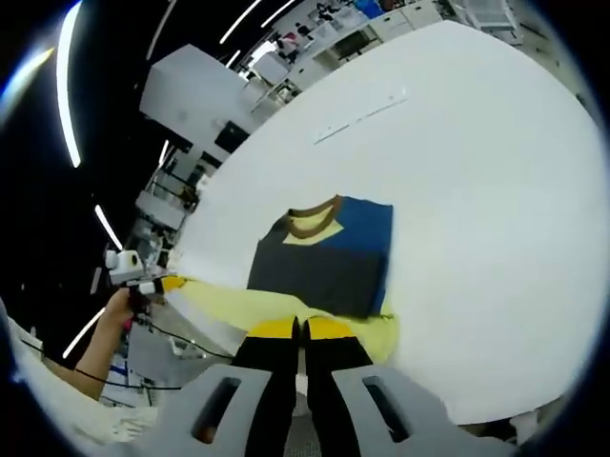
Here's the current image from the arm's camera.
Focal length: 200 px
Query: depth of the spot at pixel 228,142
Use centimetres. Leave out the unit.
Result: 259.3
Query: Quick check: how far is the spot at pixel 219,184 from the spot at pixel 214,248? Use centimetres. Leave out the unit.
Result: 64.5
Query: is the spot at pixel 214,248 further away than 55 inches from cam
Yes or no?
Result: no
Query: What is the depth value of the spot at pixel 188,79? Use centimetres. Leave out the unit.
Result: 200.2
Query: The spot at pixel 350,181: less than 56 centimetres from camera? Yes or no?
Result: yes
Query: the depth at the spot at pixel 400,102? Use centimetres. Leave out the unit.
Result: 35.5
